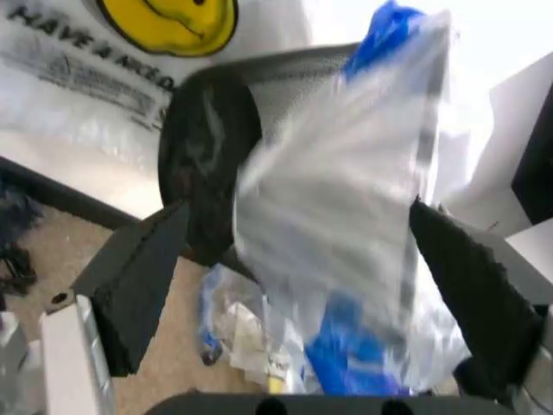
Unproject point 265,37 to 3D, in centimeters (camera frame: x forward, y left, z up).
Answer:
(33.2, 1.0, 15.2)

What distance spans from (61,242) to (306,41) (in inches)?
18.43

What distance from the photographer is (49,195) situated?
0.458 m

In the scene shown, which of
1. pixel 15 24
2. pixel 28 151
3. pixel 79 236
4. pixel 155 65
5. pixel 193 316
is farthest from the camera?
pixel 193 316

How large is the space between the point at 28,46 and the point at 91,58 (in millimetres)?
48

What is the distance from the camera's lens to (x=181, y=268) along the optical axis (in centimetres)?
70.3

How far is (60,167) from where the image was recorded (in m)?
0.429

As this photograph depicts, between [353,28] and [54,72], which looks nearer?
[54,72]

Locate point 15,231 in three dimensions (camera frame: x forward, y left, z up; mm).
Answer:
(418, 391, -27)

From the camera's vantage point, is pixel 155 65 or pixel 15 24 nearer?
pixel 15 24

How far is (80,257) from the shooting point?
1.622 feet

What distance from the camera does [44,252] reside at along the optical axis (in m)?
0.447

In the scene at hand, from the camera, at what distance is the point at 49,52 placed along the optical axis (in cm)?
25.4

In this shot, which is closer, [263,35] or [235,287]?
[263,35]

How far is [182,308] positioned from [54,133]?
0.437m

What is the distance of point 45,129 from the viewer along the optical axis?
0.979 ft

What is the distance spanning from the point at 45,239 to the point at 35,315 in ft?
0.306

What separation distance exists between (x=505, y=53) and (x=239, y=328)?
71.4 centimetres

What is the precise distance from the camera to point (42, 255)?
0.443 m

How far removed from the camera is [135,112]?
34.7cm

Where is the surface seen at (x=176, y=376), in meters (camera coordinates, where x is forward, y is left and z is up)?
(0.596, 0.210, -0.272)

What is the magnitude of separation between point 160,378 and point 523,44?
0.829 metres

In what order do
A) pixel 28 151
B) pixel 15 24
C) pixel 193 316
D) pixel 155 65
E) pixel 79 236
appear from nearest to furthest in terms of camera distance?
pixel 15 24 → pixel 155 65 → pixel 28 151 → pixel 79 236 → pixel 193 316
